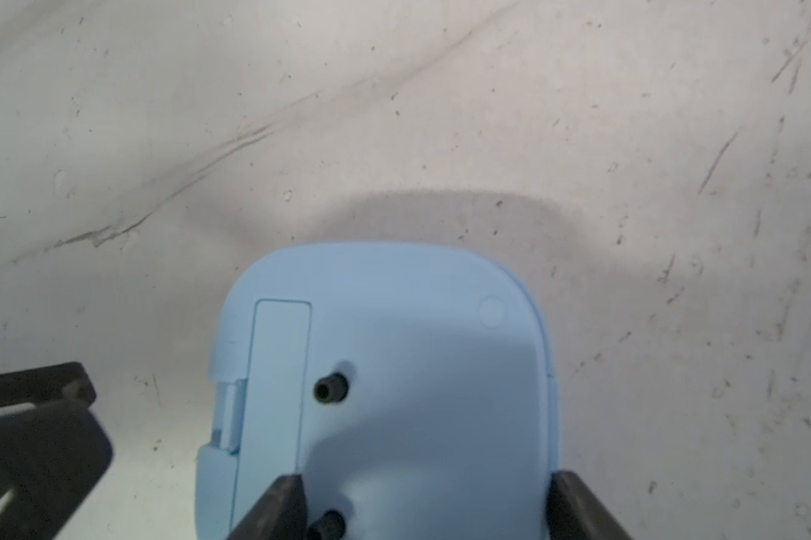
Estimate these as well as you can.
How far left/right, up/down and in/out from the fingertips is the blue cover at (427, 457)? right: 1mm; up: 12mm; back: 0mm
